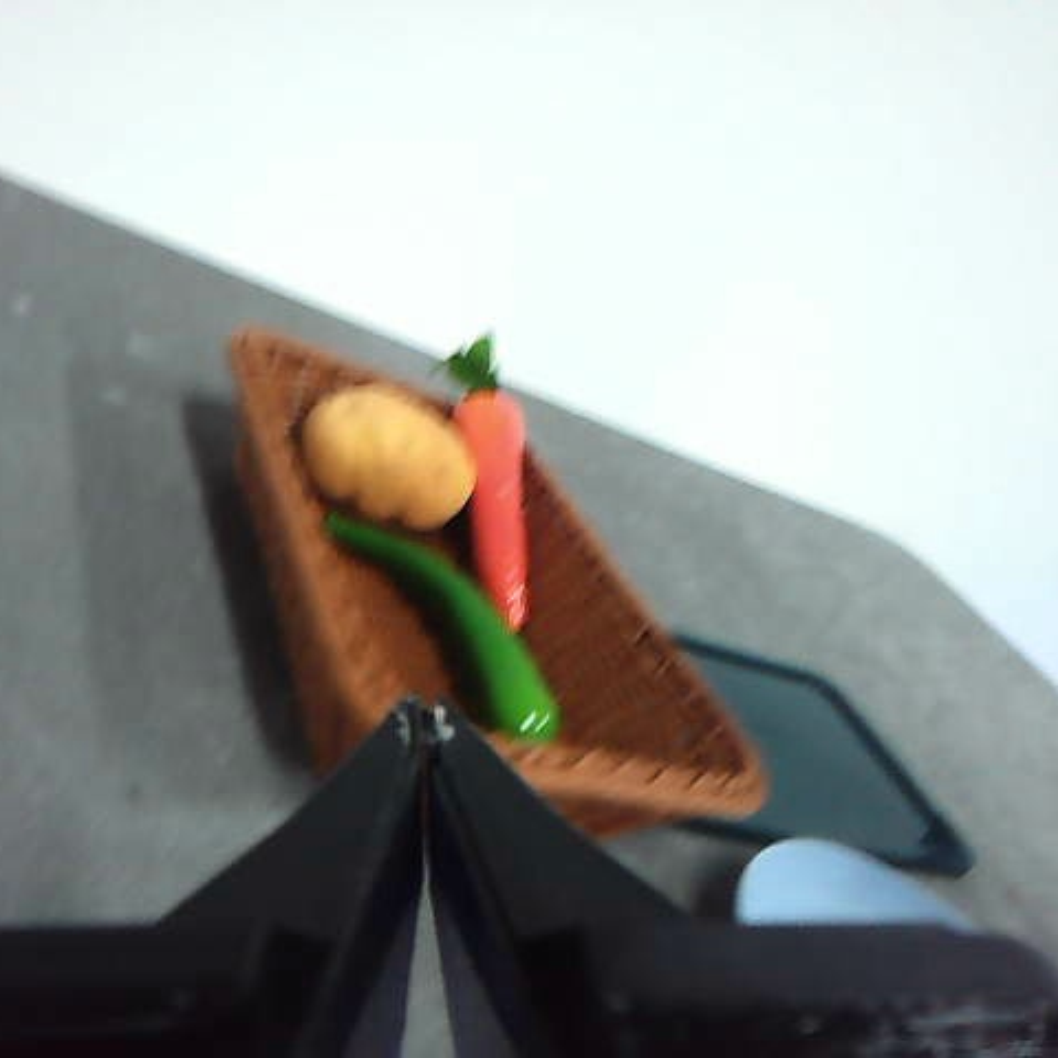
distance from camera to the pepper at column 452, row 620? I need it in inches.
Approximately 17.4 inches.

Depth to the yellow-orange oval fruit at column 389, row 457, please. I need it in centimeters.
Approximately 49.1 centimeters.

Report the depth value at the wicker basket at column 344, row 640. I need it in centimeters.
Approximately 32.3 centimeters.

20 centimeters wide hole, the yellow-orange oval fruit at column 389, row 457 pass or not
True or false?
True.

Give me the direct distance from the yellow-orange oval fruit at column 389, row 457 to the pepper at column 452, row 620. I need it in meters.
Approximately 0.096 meters.

